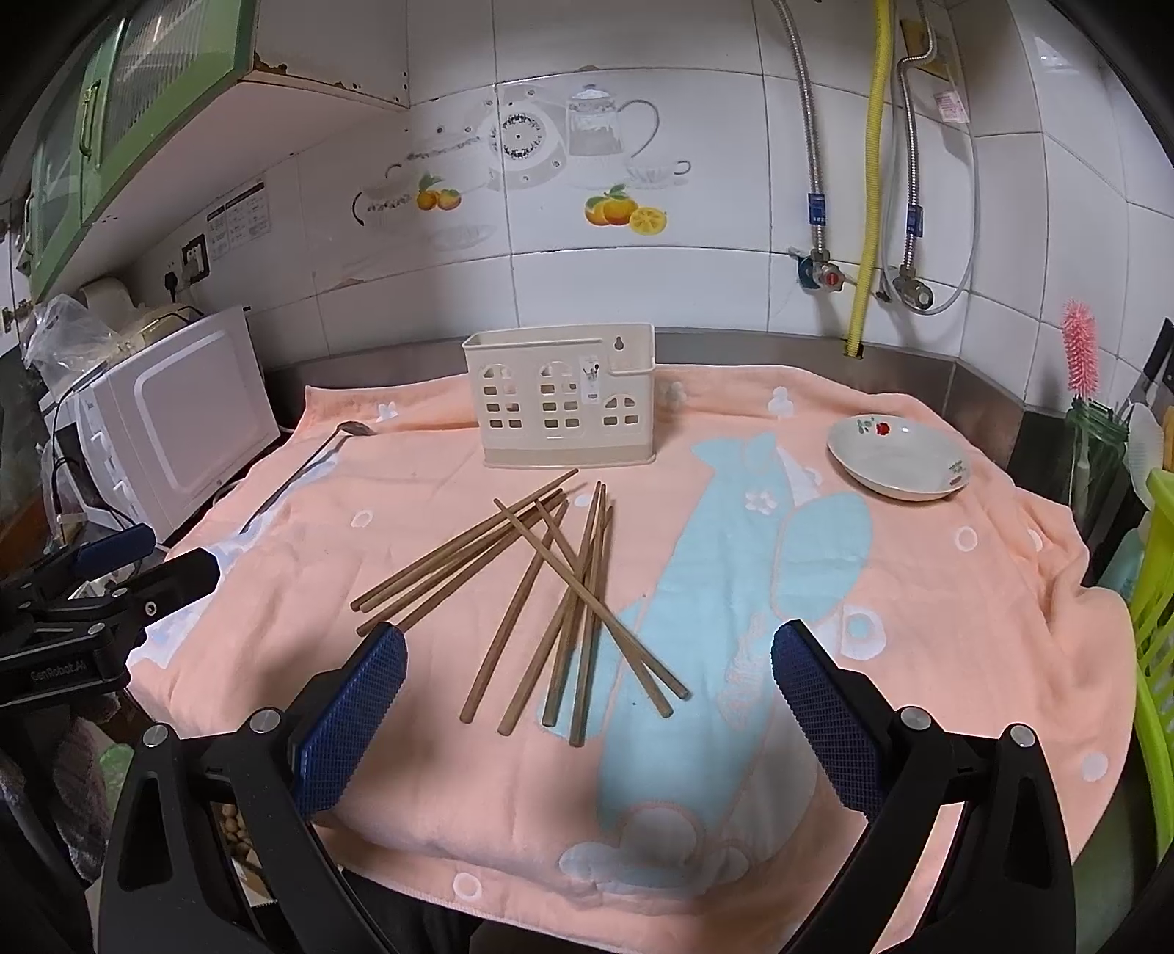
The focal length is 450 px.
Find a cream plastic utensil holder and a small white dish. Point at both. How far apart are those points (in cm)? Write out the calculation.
Cream plastic utensil holder: at (564, 395), depth: about 44.7 cm
Small white dish: at (902, 459), depth: about 44.6 cm
Offset in the image plane: about 40.7 cm
Depth offset = 44.7 - 44.6 = 0.1 cm
Total distance = sqrt(offset in the image plane^2 + depth offset^2) = sqrt(40.7^2 + 0.1^2) = 40.7 cm
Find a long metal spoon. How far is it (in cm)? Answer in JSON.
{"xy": [352, 428], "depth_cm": 56.7}
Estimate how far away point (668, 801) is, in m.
0.200
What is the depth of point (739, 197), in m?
0.435
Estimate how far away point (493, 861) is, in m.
0.180
